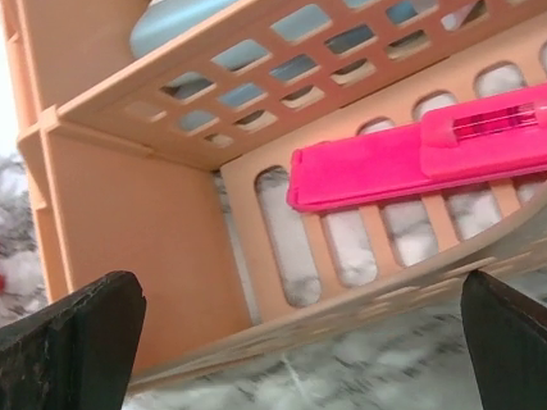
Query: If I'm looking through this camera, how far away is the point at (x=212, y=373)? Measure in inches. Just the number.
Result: 9.3
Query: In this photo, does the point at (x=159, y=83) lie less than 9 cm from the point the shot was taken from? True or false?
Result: false
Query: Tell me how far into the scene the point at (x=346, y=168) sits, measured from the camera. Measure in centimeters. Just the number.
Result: 20.5
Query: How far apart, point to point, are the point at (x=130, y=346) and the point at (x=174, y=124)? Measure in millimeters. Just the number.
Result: 82
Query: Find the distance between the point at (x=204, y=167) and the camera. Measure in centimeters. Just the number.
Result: 23.2
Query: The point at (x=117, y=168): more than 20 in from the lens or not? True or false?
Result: false
